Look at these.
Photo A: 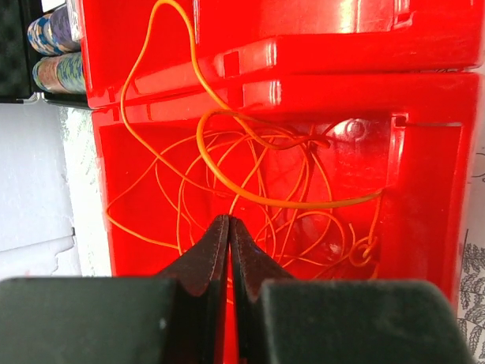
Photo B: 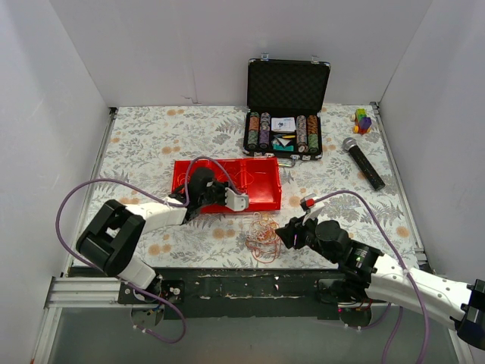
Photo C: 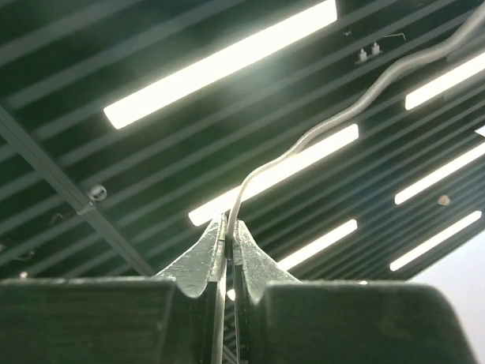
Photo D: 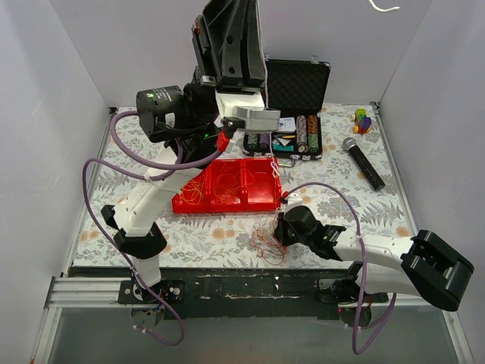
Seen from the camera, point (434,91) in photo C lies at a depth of 2039 millimetres.
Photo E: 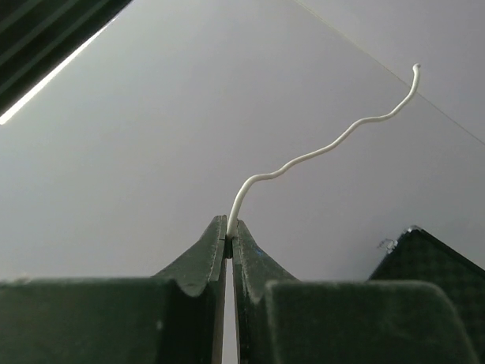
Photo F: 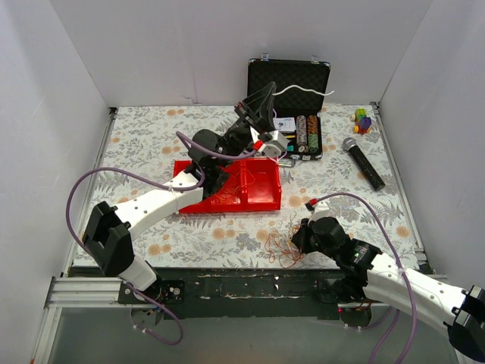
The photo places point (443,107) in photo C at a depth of 2188 millimetres.
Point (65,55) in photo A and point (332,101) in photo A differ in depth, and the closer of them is point (332,101) in photo A.
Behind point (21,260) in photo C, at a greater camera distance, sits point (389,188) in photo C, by 926 millimetres.
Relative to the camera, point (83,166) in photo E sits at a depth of 584 millimetres.
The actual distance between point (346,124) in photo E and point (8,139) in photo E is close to 677 millimetres.
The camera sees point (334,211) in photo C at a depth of 2274 millimetres.
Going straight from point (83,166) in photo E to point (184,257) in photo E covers 571 millimetres.
